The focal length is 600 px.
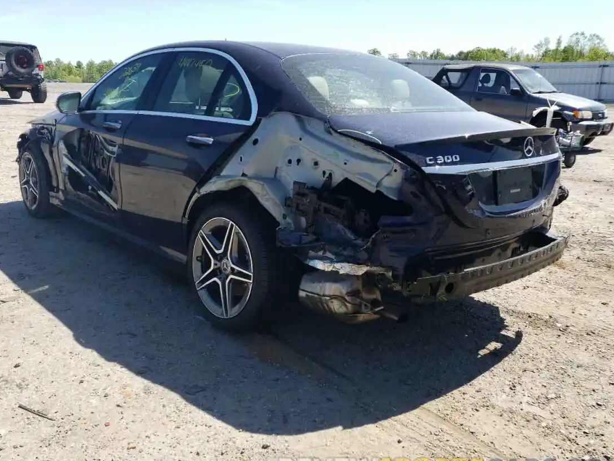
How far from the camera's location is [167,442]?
8.87ft

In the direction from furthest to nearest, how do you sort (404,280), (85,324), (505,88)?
(505,88) > (85,324) > (404,280)

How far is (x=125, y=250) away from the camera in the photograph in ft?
17.4

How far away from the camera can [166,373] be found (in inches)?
130

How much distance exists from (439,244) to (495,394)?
870 mm

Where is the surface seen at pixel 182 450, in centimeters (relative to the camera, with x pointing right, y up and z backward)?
(-55, -97, -265)

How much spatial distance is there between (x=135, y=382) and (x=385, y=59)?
286cm

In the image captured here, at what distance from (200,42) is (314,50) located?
33.2 inches

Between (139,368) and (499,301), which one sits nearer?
(139,368)

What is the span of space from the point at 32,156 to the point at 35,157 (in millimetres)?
84

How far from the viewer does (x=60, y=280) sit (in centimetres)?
461

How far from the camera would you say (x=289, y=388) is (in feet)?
10.4

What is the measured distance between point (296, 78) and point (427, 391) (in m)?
1.94

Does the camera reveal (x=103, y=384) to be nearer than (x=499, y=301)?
Yes

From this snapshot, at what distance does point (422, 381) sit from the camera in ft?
10.8

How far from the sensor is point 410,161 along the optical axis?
2.92 metres

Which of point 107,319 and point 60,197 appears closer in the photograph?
point 107,319

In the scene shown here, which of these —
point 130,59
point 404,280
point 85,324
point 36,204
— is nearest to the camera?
point 404,280

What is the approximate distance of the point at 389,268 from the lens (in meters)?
2.92

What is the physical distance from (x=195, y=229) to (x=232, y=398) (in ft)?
4.05

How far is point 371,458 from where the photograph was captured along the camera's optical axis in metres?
2.63

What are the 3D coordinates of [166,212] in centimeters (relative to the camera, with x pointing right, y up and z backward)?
(-99, 12, -418)

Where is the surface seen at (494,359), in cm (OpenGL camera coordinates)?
(109, -75, -354)
